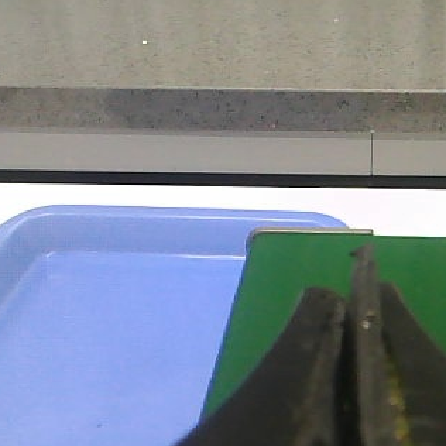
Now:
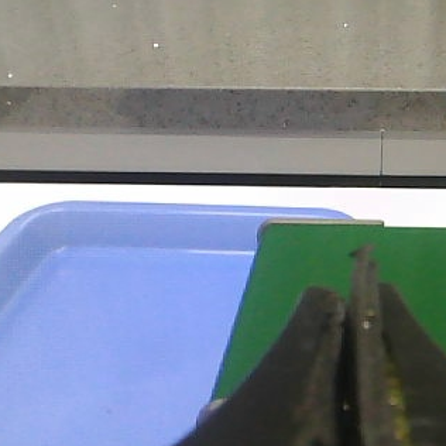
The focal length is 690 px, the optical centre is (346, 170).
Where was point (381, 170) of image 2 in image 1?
[371, 170]
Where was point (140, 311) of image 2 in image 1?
[130, 317]
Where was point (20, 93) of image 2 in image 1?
[7, 93]
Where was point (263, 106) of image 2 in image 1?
[253, 107]
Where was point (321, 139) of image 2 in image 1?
[311, 139]
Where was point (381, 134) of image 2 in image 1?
[371, 135]
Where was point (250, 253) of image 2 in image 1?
[240, 257]
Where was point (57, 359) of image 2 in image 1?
[47, 367]
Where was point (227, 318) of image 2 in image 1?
[218, 324]
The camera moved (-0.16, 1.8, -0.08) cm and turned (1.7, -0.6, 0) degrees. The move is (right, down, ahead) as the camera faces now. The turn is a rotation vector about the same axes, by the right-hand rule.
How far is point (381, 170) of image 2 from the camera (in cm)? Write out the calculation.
Match in image 1: (371, 170)
Lens distortion: small
Corrected for the turn = (371, 170) rotated by (-1.7, 0.6, 0) degrees = (378, 190)
Disparity in y = 190 - 170 = 20 px
Pixels from centre = 190 - 170 = 20 px
Depth = (focal length · move down - pixels from centre · move ahead) / disparity = (690 · 1.8 - 20 · (-0.08)) / 20 = (1242 - (-1.6)) / 20 = 1243.6 / 20 = 62.2 cm
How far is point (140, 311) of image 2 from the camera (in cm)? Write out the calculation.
Match in image 1: (130, 317)
Lens distortion: small
Corrected for the turn = (130, 317) rotated by (-1.7, 0.6, 0) degrees = (136, 338)
Disparity in y = 338 - 311 = 27 px
Pixels from centre = 338 - 170 = 168 px
Depth = (focal length · move down - pixels from centre · move ahead) / disparity = (690 · 1.8 - 168 · (-0.08)) / 27 = (1242 - (-13.44)) / 27 = 1255.44 / 27 = 46.5 cm
